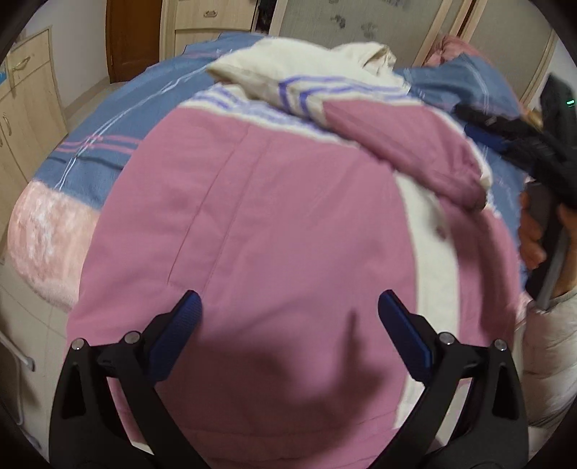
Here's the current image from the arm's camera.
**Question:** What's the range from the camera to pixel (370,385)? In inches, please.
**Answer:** Roughly 4.5 in

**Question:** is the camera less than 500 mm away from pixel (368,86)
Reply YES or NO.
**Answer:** YES

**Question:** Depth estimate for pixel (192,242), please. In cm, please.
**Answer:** Roughly 13.3 cm

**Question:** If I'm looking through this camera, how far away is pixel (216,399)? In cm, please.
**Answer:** Roughly 9.0 cm

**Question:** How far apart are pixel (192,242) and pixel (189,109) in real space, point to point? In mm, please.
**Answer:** Roughly 153 mm

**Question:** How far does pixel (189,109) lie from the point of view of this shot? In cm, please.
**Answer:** Roughly 19.3 cm

